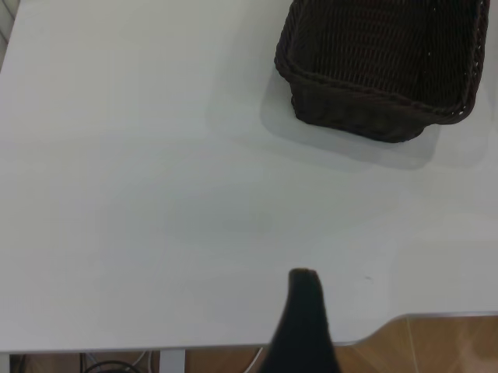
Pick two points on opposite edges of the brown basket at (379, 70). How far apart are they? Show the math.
Physical span ≈ 19.7 cm
Edge pixels: (278, 71), (482, 71)
Span in the image = 482 − 278 = 204 px
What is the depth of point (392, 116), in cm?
47.2
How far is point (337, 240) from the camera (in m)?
0.494
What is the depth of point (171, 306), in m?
0.460
